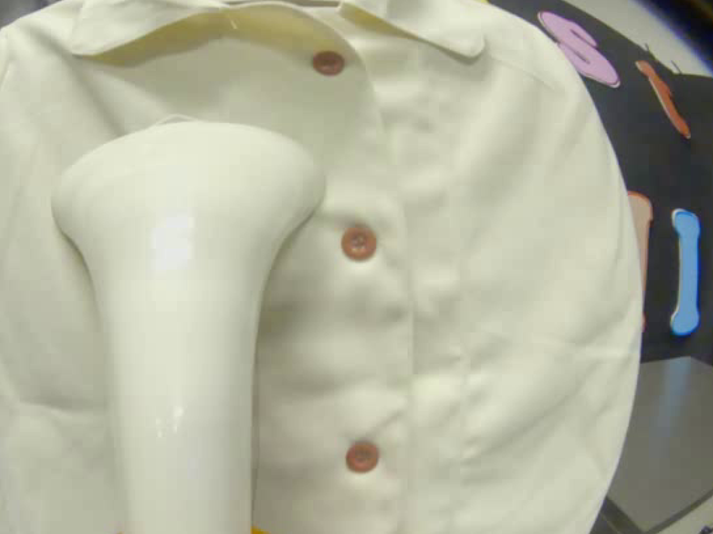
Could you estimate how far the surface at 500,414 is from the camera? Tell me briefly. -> Looking through the camera, the surface at 500,414 is about 19 cm away.
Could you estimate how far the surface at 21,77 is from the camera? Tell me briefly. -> Looking through the camera, the surface at 21,77 is about 17 cm away.
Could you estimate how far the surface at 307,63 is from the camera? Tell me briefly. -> Looking through the camera, the surface at 307,63 is about 19 cm away.
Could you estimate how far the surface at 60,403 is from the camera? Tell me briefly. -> Looking through the camera, the surface at 60,403 is about 15 cm away.
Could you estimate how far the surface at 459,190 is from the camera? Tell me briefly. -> Looking through the camera, the surface at 459,190 is about 20 cm away.
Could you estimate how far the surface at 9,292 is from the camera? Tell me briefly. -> Looking through the camera, the surface at 9,292 is about 15 cm away.
